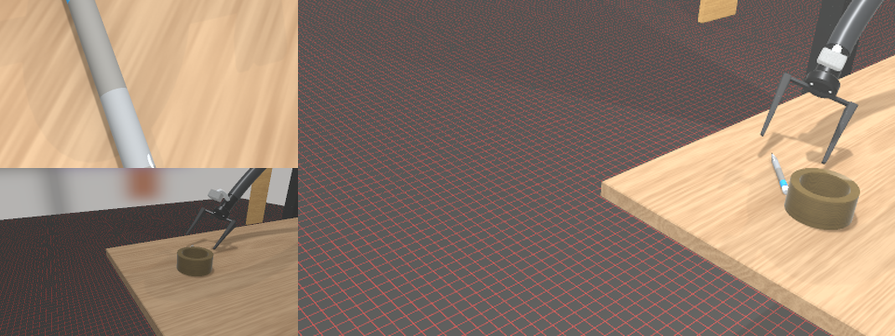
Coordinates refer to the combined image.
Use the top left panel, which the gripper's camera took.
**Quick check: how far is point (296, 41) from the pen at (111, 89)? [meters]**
0.093 m

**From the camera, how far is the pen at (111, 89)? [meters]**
0.181 m

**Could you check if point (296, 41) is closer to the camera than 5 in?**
Nope

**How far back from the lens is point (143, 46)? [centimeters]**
20.4 cm

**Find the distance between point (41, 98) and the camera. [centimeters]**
18.3 cm

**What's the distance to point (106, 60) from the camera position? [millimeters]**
184 mm

